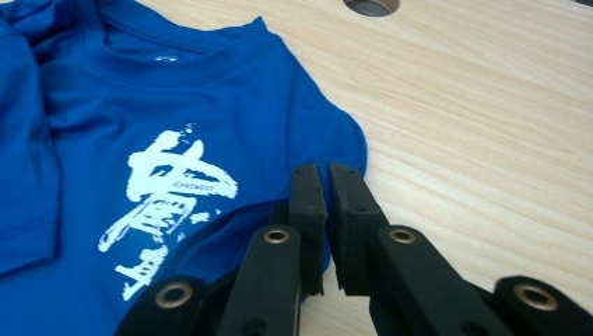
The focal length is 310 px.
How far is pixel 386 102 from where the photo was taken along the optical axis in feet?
0.675

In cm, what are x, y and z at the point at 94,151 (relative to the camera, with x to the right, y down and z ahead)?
(-11.7, -0.9, 17.6)

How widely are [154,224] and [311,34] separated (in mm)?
175

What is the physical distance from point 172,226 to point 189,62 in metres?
0.112

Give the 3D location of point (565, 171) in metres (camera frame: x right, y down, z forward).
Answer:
(0.168, 0.002, 0.188)

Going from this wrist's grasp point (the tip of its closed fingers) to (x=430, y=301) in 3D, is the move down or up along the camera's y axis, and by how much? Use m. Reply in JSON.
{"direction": "down", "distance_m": 0.017}

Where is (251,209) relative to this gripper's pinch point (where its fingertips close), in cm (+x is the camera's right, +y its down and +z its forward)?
(-3.2, 1.5, 4.5)

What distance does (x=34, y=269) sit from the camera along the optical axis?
146 millimetres

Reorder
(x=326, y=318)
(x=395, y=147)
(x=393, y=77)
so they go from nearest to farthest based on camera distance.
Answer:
(x=326, y=318)
(x=395, y=147)
(x=393, y=77)

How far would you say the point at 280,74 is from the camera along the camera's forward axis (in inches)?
7.88

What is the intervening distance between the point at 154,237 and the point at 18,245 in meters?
0.064

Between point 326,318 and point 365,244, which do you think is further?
point 326,318

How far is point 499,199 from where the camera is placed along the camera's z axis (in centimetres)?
17.7

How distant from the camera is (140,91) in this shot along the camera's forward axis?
195mm

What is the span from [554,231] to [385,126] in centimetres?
11.1

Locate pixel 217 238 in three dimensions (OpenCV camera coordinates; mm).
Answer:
(-37, 33, 143)

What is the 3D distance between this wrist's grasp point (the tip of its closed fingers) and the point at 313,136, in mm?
77

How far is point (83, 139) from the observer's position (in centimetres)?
17.9

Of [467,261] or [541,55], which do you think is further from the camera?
[541,55]

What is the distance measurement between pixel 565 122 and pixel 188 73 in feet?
0.851

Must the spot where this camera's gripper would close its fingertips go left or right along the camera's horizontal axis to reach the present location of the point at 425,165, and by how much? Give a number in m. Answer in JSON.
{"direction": "right", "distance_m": 0.070}

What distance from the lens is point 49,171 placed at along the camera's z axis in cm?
16.7

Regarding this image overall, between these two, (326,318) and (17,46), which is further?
(17,46)

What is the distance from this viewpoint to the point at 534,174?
186 millimetres

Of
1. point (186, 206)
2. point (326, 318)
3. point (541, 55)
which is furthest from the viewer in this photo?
point (541, 55)

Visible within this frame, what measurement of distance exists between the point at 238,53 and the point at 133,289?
155 mm

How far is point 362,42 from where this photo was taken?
0.233 meters
